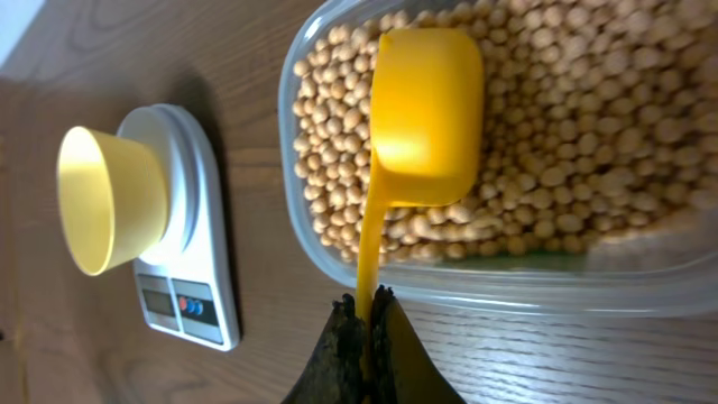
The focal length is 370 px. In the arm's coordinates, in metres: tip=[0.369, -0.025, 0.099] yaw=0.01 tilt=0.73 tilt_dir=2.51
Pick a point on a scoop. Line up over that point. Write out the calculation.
Scoop: at (427, 88)
Going straight down, the gripper lands at: (425, 297)
Gap right in the image: about 0.009 m
Gap up in the image: about 0.069 m
Image right, in the arm's axes = (cos(yaw), sin(yaw)) = (cos(0.01), sin(0.01)) = (1.000, 0.010)
Image up, in the arm's axes = (-sin(yaw), cos(yaw)) = (-0.010, 1.000)
Move = gap right * image right + gap up * image up = 0.009 * (1.000, 0.010) + 0.069 * (-0.010, 1.000) = (0.008, 0.069) m
New position = tip + move = (0.369, -0.025) + (0.008, 0.069) = (0.377, 0.044) m
Distance to move = sqrt(0.008^2 + 0.069^2) = 0.069 m
Lined up already (within 0.02 m)? 0.069 >= 0.02, so no
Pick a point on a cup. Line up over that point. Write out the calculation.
Cup: at (113, 198)
Going straight down, the gripper lands at: (425, 297)
Gap right in the image: about -0.232 m
Gap up in the image: about 0.032 m
Image right, in the arm's axes = (cos(yaw), sin(yaw)) = (cos(0.01), sin(0.01)) = (1.000, 0.010)
Image up, in the arm's axes = (-sin(yaw), cos(yaw)) = (-0.010, 1.000)
Move = gap right * image right + gap up * image up = -0.232 * (1.000, 0.010) + 0.032 * (-0.010, 1.000) = (-0.232, 0.030) m
New position = tip + move = (0.369, -0.025) + (-0.232, 0.030) = (0.137, 0.005) m
Distance to move = sqrt((-0.232)^2 + 0.030^2) = 0.234 m
Lined up already (within 0.02 m)? 0.234 >= 0.02, so no
